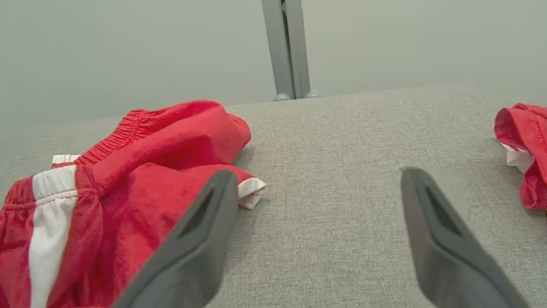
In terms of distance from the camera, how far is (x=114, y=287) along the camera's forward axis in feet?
0.819

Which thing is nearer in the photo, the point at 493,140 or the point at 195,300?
the point at 195,300

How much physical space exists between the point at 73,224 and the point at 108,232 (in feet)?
0.083

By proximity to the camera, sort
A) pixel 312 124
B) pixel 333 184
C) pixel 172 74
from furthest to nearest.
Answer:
pixel 172 74, pixel 312 124, pixel 333 184

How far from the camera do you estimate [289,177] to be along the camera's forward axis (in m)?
0.356

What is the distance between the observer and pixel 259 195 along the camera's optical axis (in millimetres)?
334

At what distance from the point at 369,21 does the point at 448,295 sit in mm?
776

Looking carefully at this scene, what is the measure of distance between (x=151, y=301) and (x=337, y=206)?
252 mm

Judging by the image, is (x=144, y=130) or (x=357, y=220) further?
(x=144, y=130)

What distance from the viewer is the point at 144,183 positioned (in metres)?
0.265

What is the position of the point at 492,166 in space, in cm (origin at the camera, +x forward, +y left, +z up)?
(33.4, -18.3, -1.0)

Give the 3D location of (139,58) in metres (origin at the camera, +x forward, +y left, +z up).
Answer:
(0.880, 0.276, 0.198)

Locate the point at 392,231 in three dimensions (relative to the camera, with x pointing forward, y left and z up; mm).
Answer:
(287, -84, -54)

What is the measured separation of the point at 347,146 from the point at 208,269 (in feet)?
1.045

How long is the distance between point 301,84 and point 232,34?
0.564ft

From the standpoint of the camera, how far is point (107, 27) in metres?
0.853

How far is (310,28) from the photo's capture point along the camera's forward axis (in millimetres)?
808

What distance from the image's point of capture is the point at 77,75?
91.2 centimetres

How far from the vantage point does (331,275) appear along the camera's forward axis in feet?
0.859

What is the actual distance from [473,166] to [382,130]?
98 mm

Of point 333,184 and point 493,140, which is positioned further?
point 493,140

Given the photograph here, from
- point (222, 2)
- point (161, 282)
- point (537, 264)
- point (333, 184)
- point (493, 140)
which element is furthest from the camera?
point (222, 2)

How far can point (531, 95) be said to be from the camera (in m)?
0.449
